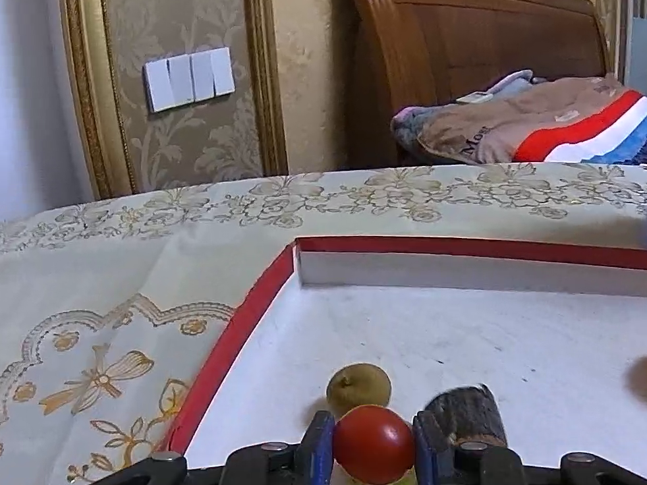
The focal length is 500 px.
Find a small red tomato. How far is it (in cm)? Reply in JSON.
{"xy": [371, 438], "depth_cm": 13.6}
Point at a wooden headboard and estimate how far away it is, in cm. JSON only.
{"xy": [437, 31], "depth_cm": 117.1}
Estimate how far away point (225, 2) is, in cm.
77.5
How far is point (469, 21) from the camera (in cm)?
127.2
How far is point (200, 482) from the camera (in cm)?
9.3
